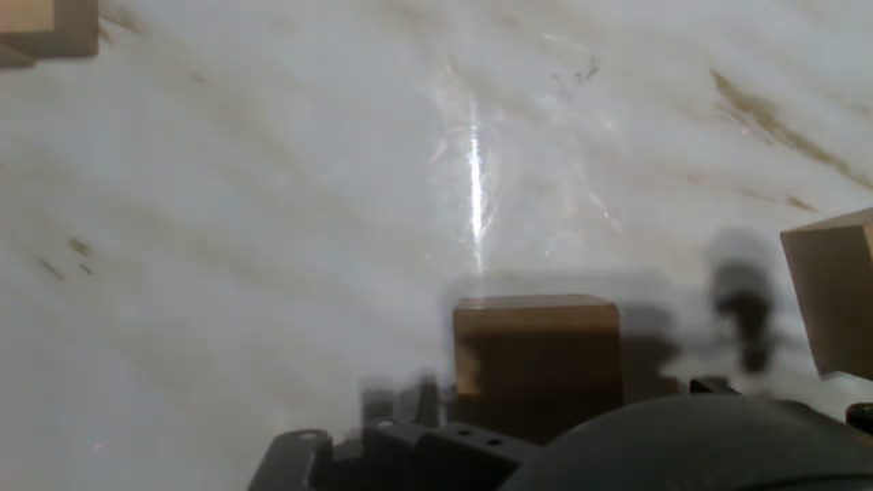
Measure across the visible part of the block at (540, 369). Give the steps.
True size: about 5.6 cm
Opposite edges: (455, 373), (620, 367)
Size in pixels = sqrt((620 - 455)^2 + (373 - 367)^2) = 165 px
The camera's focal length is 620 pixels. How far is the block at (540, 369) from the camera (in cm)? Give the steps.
Distance = focal length * true size / size in pixels = 620 * 5.6 / 165 = 21.0 cm
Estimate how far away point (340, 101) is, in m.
0.279
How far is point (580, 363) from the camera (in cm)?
21.1
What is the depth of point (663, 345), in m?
0.268
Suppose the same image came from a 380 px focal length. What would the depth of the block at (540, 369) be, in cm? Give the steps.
Distance = focal length * true size / size in pixels = 380 * 5.6 / 165 = 12.9 cm
